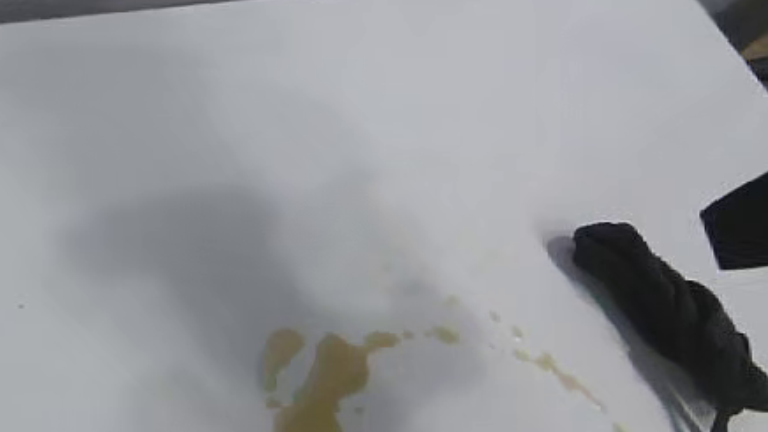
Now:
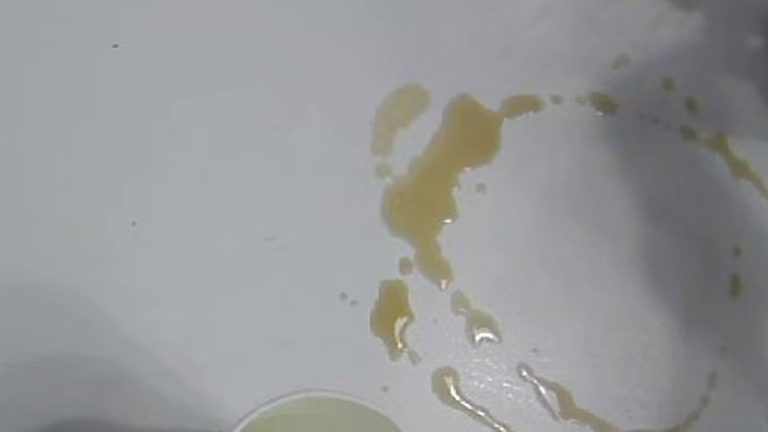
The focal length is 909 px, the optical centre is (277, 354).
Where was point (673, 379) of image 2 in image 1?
out of view
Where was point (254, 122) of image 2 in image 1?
[151, 366]
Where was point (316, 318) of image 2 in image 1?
out of view
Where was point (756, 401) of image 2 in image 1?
out of view
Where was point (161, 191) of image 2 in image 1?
out of view
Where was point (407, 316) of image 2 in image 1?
out of view
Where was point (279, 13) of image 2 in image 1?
[164, 274]
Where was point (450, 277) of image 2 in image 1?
out of view
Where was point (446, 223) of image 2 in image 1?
out of view
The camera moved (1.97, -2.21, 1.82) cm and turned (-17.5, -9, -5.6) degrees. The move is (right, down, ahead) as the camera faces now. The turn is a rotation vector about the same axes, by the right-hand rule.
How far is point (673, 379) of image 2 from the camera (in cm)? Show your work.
Same point in image 1: out of view, so can't triangulate
Estimated depth ≈ 37.1 cm
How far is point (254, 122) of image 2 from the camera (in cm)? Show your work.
Same point in image 1: (151, 366)
Lens distortion: small
With the camera's turn undone = (151, 366) rotated by (17.5, 9, 5.6) degrees = (306, 76)
Disparity in x = 306 − 254 = 52 px
Pixels from centre = 306 − 277 = 29 px
Depth = (focal length × move right − pixels from centre × move ahead) / disparity = (909 × 1.97 − 29 × 1.82) / 52 = (1790.73 − 52.78) / 52 = 1737.95 / 52 = 33.4 cm
